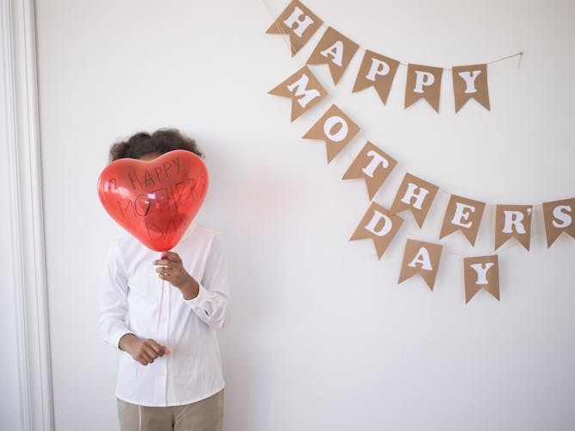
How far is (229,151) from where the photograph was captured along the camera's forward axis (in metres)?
1.43

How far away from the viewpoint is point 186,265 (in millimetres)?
1238

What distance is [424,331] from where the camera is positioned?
152cm

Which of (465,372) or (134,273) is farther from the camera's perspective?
(465,372)

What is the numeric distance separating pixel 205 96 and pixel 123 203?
1.73ft

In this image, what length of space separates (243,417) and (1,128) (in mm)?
1187

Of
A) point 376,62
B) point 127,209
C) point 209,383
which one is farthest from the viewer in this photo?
point 376,62

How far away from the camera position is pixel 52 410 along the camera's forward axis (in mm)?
1429

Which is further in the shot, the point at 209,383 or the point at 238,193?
the point at 238,193

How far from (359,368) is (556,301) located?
2.34 feet

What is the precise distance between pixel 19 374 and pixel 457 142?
1.57m

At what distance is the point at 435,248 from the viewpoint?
1468 millimetres

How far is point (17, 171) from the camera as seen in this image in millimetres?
1356

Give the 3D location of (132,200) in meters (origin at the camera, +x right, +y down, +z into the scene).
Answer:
(-0.35, -0.03, 1.02)

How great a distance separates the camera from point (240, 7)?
1.41m

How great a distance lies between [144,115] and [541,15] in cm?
133

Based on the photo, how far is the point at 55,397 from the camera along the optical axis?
1.44m

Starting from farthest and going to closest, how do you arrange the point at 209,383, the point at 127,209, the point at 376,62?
the point at 376,62 > the point at 209,383 > the point at 127,209

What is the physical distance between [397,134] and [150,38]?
0.84 meters

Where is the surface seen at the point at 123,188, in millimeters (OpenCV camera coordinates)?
(-373, -62, 1026)

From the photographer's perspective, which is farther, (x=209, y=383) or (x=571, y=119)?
(x=571, y=119)

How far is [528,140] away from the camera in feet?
4.97

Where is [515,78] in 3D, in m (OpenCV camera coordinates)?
(0.75, -0.45, 1.50)
